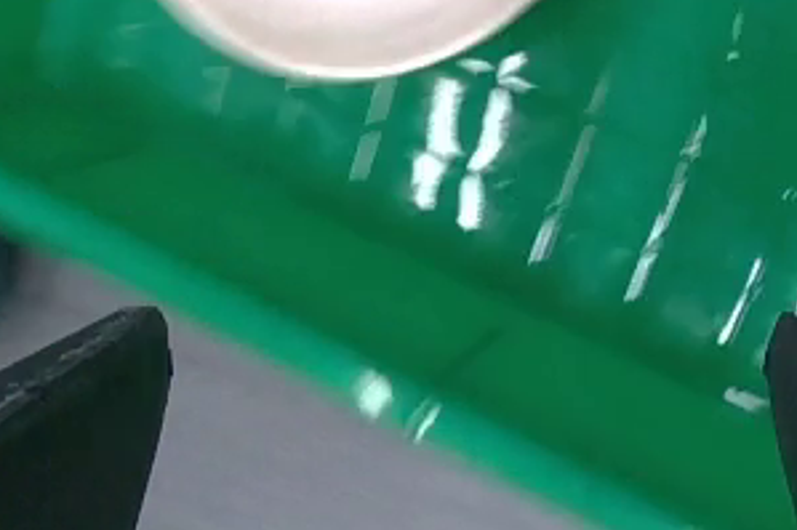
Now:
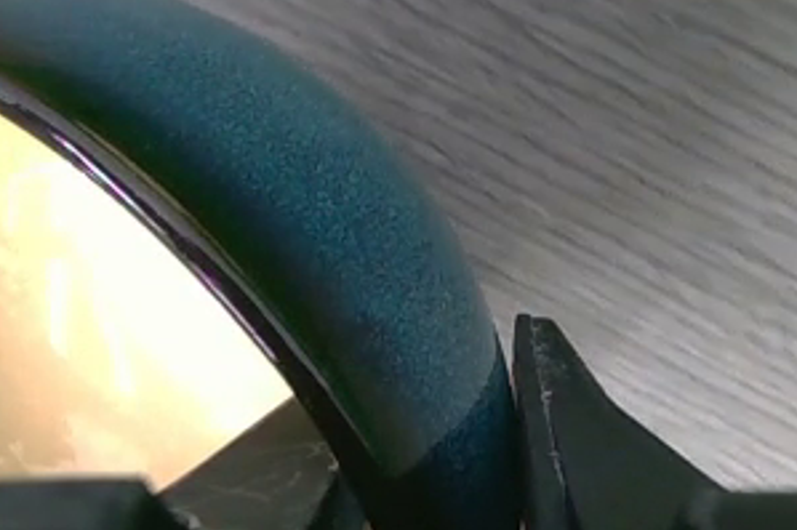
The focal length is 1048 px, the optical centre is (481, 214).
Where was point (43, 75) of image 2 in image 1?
moved
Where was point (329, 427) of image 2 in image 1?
on the gripper
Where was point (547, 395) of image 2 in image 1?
on the gripper
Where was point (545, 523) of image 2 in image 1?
on the gripper
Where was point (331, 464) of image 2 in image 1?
on the gripper
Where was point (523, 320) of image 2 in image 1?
on the gripper
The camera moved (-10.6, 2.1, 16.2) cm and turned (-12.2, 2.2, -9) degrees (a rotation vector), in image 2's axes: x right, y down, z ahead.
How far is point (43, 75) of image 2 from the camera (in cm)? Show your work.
In image 1: it moved, so can't triangulate
Estimated depth: about 8.5 cm
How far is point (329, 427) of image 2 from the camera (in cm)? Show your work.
In image 1: it moves with the camera, so can't triangulate
Estimated depth: about 8.5 cm
